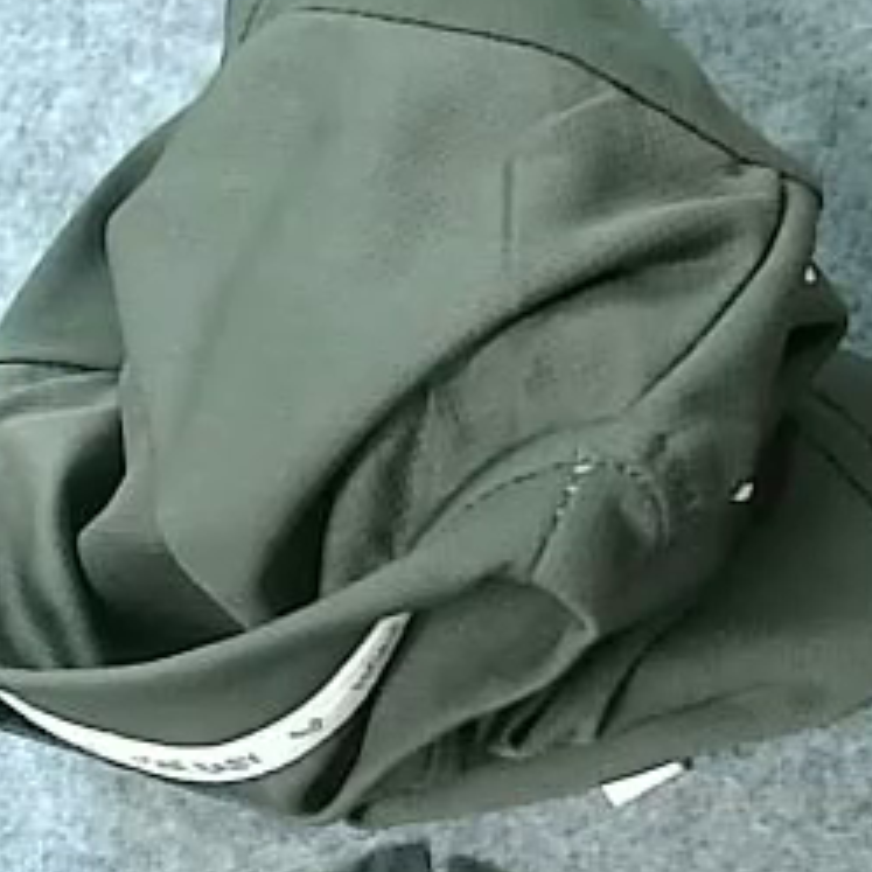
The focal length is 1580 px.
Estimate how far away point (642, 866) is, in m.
0.252
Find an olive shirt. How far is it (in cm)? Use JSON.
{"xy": [425, 372], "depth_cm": 19.8}
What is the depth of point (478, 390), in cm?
19.9
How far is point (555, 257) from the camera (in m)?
0.195
